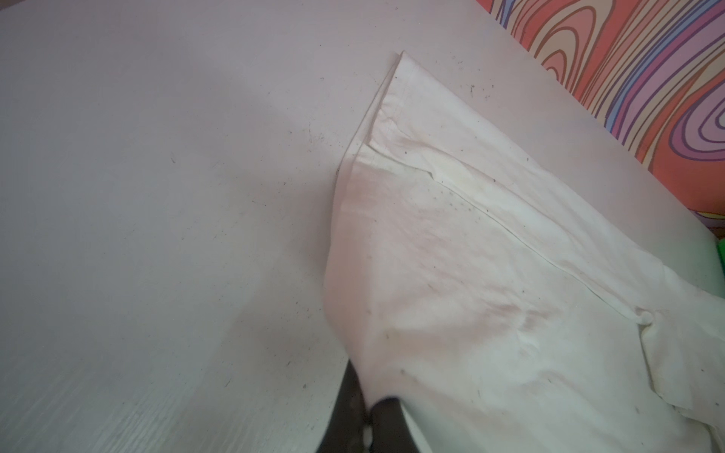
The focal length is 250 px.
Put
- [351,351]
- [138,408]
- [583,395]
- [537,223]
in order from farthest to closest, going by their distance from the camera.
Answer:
[537,223], [583,395], [138,408], [351,351]

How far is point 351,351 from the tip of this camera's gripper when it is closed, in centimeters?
0.7

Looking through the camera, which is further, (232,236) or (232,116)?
(232,116)

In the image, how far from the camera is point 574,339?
10.08 inches

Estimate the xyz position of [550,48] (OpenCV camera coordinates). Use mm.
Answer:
(338, -297, 462)

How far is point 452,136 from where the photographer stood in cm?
28.6

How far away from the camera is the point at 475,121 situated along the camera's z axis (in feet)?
1.02

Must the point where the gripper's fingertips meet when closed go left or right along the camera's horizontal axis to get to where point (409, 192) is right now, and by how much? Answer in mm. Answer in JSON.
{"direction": "right", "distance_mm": 41}

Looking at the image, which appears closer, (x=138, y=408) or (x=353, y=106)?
(x=138, y=408)

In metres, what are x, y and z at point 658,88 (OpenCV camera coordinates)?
(0.512, -0.218, 0.440)

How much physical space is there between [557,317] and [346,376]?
0.27 meters

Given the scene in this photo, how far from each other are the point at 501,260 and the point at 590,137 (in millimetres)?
360

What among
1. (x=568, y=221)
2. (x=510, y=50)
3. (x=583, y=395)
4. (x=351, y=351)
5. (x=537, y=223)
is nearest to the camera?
(x=351, y=351)

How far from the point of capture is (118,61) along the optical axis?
0.17 meters

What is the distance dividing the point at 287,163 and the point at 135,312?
0.13 m

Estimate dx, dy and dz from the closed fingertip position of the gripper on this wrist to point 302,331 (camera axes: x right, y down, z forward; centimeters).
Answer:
(-4.0, 1.6, 7.2)

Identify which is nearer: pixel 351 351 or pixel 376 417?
pixel 376 417

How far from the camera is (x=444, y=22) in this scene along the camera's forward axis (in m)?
0.36

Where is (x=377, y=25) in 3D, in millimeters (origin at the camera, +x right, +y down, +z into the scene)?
(14, -217, 299)

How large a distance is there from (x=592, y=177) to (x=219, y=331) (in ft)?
1.69

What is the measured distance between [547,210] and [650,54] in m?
0.37

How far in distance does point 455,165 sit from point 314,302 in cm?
18.6

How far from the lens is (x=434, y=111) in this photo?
0.944ft

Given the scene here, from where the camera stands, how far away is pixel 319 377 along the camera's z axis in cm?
16.2

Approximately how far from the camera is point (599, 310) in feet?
0.94

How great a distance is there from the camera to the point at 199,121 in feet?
0.60

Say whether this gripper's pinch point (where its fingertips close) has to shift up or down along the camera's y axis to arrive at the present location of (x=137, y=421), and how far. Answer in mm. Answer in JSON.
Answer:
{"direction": "down", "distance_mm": 41}
